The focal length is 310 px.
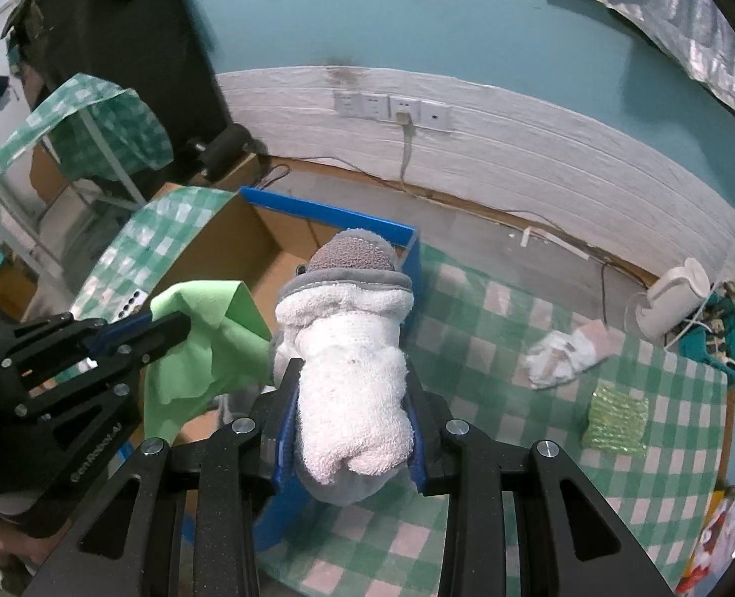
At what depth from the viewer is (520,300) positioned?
0.332m

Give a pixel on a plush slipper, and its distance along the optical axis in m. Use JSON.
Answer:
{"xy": [348, 368], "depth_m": 0.095}

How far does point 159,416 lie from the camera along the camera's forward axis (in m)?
0.152

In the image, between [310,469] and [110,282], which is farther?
[110,282]

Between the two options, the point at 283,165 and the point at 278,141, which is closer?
the point at 278,141

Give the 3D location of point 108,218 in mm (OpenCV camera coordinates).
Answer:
(-1277, -395, 1098)

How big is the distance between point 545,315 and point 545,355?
0.068 meters

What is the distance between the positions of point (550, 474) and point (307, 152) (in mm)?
1145

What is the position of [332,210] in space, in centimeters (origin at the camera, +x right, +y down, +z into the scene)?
(-3.3, -8.3, 28.2)

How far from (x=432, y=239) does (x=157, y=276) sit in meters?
0.713

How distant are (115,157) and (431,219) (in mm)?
923

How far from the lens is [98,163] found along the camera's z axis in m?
0.518

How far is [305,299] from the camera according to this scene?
0.121 meters

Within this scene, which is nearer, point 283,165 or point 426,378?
point 426,378

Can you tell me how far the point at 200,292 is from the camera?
15.5 centimetres

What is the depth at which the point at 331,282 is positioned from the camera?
121mm

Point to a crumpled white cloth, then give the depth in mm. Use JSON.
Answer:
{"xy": [564, 355], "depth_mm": 266}

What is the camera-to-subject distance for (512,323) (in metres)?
0.329

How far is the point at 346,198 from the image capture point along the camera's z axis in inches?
38.91

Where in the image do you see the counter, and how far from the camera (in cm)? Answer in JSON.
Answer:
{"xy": [497, 392], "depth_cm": 30.2}
